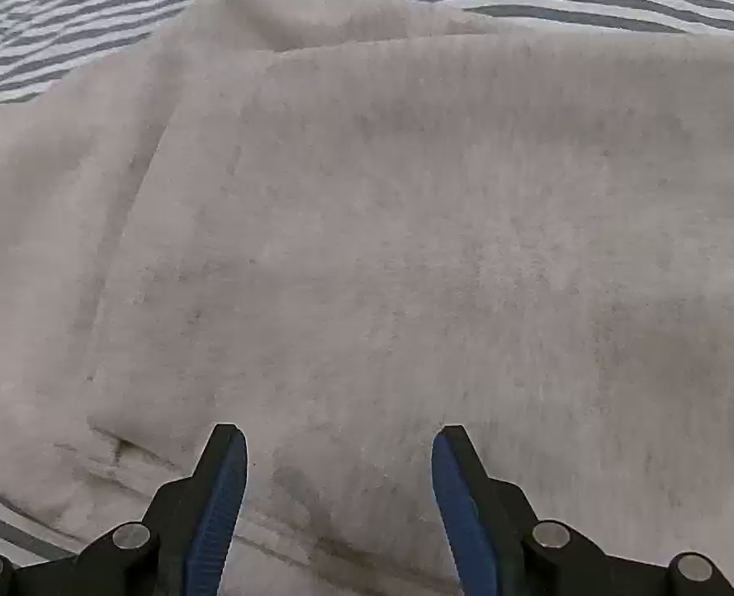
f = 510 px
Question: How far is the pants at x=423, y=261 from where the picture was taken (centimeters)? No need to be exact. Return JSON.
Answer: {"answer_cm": 16}

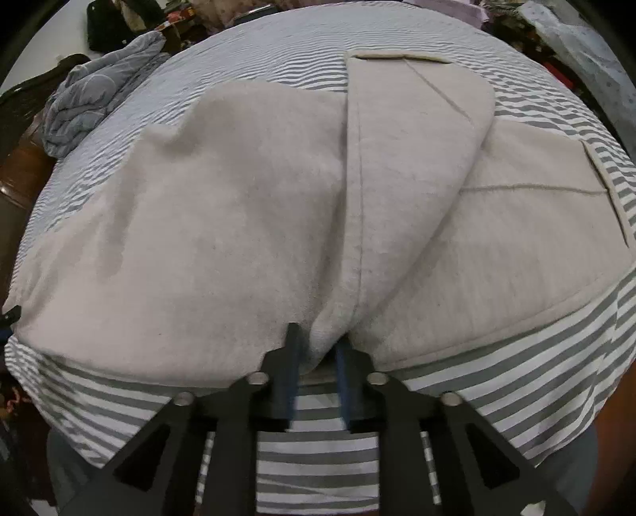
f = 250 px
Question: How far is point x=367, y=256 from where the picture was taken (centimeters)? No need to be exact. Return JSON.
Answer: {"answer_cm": 12}

